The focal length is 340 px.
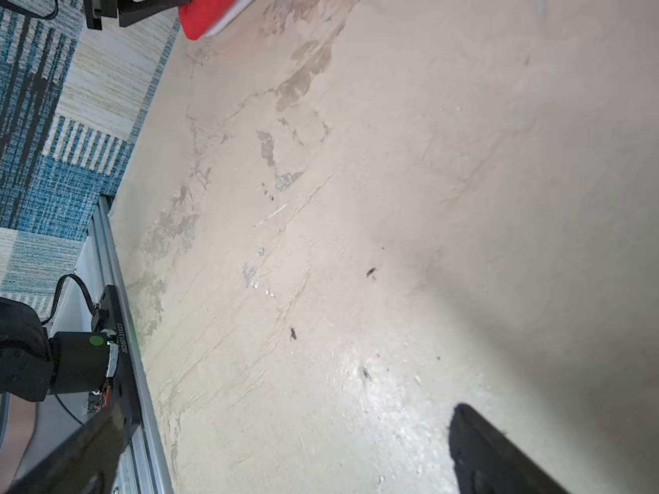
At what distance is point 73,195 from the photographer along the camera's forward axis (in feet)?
1.774

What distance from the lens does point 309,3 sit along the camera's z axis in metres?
0.254

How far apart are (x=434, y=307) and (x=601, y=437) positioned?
0.207 feet

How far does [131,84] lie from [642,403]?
64.0 centimetres

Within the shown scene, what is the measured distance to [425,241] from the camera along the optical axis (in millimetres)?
167

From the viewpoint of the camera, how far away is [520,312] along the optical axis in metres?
0.140

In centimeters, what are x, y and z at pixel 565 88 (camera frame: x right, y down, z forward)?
(9.1, -5.8, 14.1)

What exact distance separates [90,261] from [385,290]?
0.560 metres

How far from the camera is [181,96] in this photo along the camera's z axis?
393mm

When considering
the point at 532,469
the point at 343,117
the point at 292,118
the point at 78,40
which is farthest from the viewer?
the point at 78,40

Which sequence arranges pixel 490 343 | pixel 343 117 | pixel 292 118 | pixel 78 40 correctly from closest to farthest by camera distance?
pixel 490 343, pixel 343 117, pixel 292 118, pixel 78 40

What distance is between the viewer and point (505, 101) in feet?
0.507

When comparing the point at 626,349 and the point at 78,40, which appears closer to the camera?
the point at 626,349

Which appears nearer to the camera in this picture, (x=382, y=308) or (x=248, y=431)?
(x=382, y=308)

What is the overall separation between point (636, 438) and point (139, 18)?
1.401 feet

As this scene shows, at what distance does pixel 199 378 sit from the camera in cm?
26.8

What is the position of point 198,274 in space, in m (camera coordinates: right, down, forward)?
(-0.120, 0.023, 0.295)

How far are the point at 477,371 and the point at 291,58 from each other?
0.236 metres

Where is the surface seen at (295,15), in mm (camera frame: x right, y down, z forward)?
(-28, -177, 264)

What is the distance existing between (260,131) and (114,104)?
0.398 meters

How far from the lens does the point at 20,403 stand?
0.563 metres

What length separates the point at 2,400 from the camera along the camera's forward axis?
564mm

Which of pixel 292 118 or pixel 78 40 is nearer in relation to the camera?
pixel 292 118
